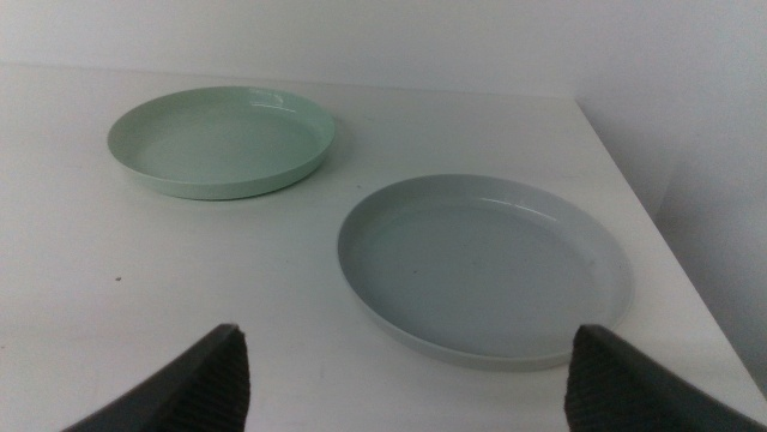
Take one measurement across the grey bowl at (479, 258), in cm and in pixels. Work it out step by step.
Actual size ≈ 19.1 cm
Edge pixels: (338, 249), (631, 291)
Apparent size = √((631 - 338)² + (291 - 249)²) = 296 px
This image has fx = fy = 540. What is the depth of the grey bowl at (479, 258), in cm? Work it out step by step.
Distance = focal length × actual size / apparent size = 540 × 19.1 / 296 = 34.8 cm
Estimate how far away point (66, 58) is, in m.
0.619
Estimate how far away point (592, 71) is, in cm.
61.7
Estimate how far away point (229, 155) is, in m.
0.483
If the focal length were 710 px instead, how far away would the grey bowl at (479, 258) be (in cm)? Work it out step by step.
Distance = focal length × actual size / apparent size = 710 × 19.1 / 296 = 45.8 cm
